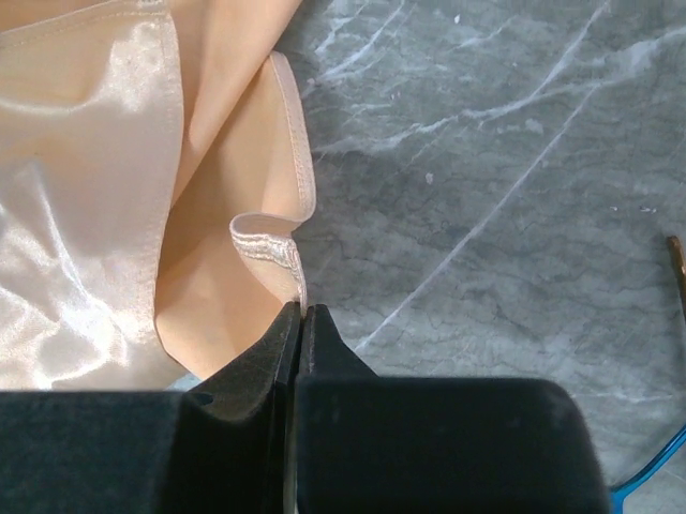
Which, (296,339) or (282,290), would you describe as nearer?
(296,339)

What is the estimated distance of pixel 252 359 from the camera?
0.315 ft

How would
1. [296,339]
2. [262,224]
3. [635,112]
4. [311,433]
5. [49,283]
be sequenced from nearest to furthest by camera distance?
1. [311,433]
2. [296,339]
3. [262,224]
4. [49,283]
5. [635,112]

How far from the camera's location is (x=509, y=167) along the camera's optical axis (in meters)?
0.23

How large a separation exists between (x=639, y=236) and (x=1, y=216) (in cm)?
29.3

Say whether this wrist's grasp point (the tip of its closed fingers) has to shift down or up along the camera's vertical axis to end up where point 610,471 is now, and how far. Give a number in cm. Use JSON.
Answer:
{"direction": "down", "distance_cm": 9.1}

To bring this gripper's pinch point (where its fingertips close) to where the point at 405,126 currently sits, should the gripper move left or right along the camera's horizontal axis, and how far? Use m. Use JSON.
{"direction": "right", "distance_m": 0.042}

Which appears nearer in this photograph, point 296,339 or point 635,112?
point 296,339

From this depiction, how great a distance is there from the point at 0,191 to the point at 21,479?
217 millimetres

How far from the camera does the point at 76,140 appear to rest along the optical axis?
0.670ft

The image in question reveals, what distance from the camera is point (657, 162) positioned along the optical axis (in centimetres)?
22.2

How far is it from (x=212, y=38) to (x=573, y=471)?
0.23 meters

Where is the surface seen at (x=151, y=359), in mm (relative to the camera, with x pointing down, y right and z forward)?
(42, -79, 188)

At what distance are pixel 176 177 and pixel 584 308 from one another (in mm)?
206

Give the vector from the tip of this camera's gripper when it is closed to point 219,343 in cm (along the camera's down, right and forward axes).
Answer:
(1.6, -3.8, 3.4)

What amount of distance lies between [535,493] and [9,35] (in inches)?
10.63

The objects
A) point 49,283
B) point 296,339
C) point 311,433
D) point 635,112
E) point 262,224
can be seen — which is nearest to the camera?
point 311,433

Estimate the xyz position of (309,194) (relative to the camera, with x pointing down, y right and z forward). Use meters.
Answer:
(-0.027, -0.015, 0.200)

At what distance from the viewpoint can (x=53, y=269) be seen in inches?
7.62

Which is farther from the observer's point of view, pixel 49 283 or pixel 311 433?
pixel 49 283

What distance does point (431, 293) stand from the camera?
234mm

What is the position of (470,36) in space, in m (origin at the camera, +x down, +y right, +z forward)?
(-0.104, 0.060, 0.221)

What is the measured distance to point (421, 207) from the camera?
23.0 centimetres

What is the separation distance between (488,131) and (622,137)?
62 mm

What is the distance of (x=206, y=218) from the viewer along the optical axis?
21.9 centimetres

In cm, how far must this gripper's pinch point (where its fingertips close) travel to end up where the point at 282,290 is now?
2.5

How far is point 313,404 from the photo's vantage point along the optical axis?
0.108 ft
